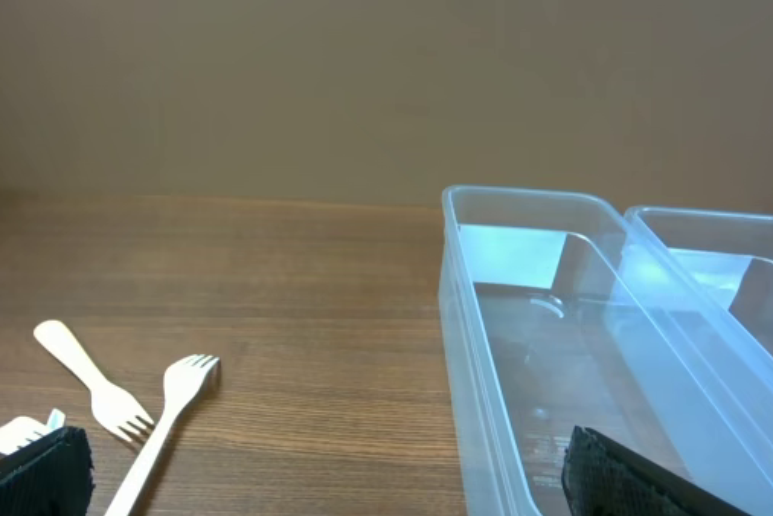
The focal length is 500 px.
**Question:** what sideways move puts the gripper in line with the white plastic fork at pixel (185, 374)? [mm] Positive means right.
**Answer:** -98

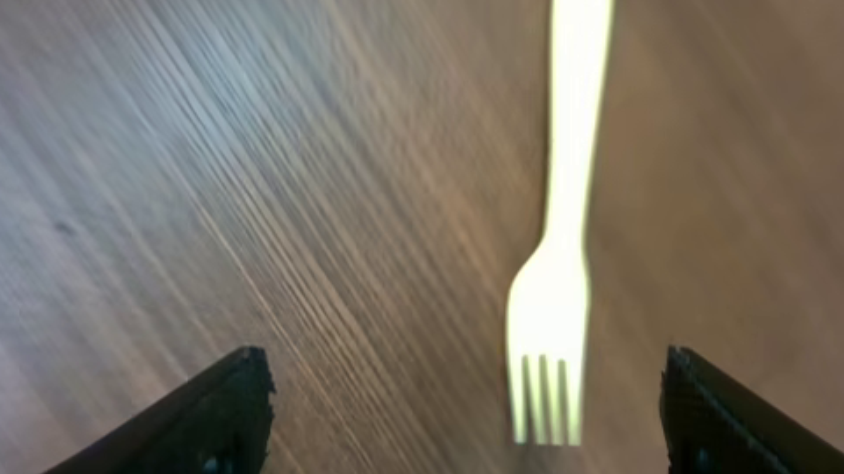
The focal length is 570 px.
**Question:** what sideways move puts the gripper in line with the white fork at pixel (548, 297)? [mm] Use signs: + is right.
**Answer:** 24

